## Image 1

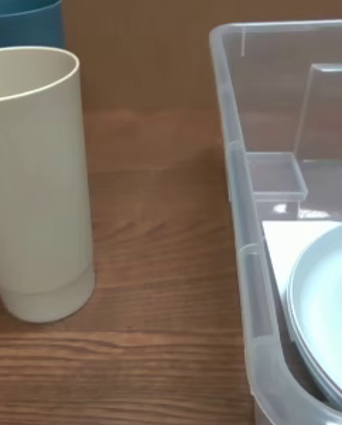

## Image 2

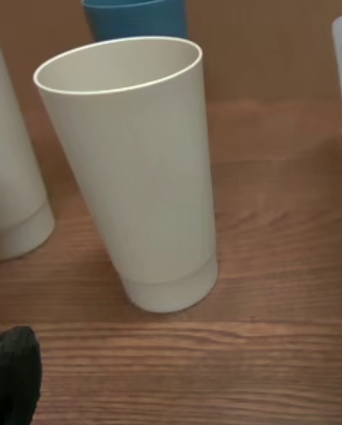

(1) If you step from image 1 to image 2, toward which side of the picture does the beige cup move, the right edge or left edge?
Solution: right edge
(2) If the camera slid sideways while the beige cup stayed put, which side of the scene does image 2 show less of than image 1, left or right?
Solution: right
